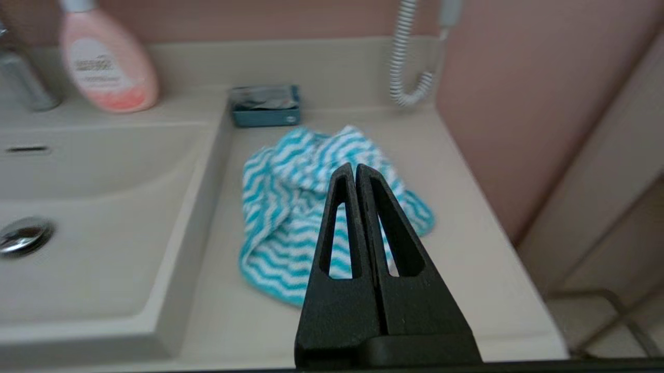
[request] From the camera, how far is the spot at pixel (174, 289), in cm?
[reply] 32.0 centimeters.
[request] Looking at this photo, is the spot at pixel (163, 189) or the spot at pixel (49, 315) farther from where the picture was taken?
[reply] The spot at pixel (163, 189).
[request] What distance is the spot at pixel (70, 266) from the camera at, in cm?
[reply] 44.2 centimeters.
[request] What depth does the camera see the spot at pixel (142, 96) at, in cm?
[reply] 49.0 centimeters.
